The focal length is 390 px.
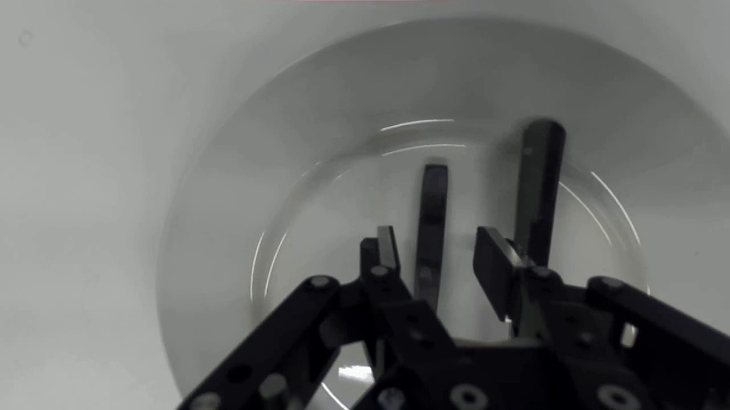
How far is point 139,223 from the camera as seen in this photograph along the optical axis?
0.656 feet

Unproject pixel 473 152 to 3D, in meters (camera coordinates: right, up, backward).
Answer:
(0.049, 0.023, -0.168)

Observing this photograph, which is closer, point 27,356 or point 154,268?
point 154,268

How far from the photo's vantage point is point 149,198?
196 millimetres

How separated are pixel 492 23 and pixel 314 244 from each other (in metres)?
0.118

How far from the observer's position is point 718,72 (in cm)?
15.9

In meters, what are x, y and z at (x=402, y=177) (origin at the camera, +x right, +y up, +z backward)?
(0.020, 0.012, -0.174)

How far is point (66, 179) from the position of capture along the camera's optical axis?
0.198 metres

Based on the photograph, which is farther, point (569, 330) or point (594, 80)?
point (594, 80)

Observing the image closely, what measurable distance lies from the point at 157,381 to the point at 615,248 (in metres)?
0.245

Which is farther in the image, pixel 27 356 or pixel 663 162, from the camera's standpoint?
pixel 27 356

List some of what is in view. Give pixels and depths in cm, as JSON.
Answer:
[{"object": "thicker rounded handle", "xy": [541, 176], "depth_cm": 15.5}, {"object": "plate", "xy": [217, 199], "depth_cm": 17.3}]

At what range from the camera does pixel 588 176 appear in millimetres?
163

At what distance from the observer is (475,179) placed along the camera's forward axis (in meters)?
0.171

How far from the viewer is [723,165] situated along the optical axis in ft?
0.489

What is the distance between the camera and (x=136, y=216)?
0.199m

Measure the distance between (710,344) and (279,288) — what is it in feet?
0.520

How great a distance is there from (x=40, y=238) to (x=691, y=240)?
1.015 ft
